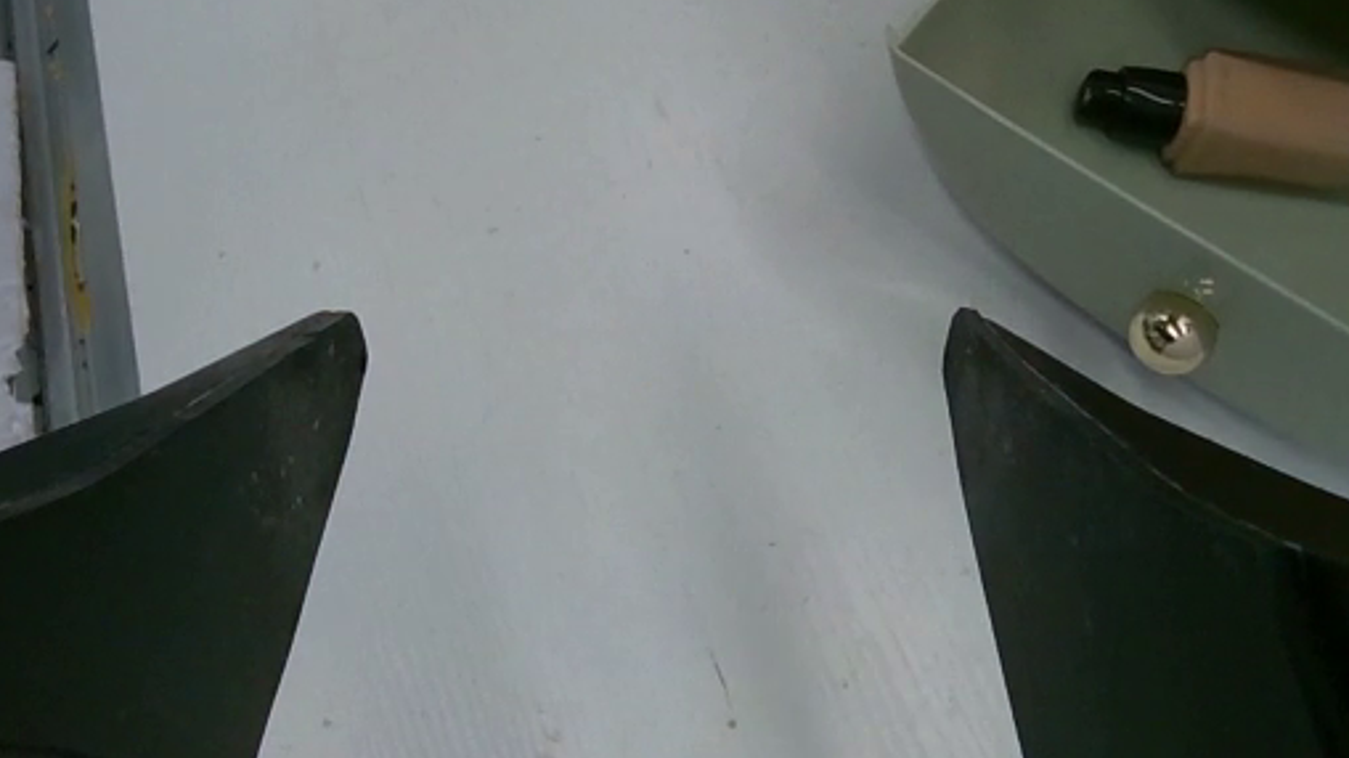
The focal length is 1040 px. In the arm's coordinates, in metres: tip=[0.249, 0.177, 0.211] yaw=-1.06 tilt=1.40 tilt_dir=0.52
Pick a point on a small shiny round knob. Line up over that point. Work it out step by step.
Small shiny round knob: at (1175, 329)
Spot straight below the gripper: (703, 590)
Offset right in the image ≈ 0.132 m
Offset up in the image ≈ 0.057 m
Image right, in the arm's axes = (cos(yaw), sin(yaw)) = (cos(-1.06), sin(-1.06)) = (0.489, -0.872)
Image up, in the arm's axes = (-sin(yaw), cos(yaw)) = (0.872, 0.489)
Move = offset right × image right + offset up × image up = 0.132 × (0.489, -0.872) + 0.057 × (0.872, 0.489) = (0.114, -0.087) m
Goal = tip + move = (0.249, 0.177) + (0.114, -0.087) = (0.363, 0.090) m
Length of the move = √(0.114² + (-0.087)²) = 0.143 m
Lined up before the move (within 0.02 m)? 0.143 ≥ 0.02, so no
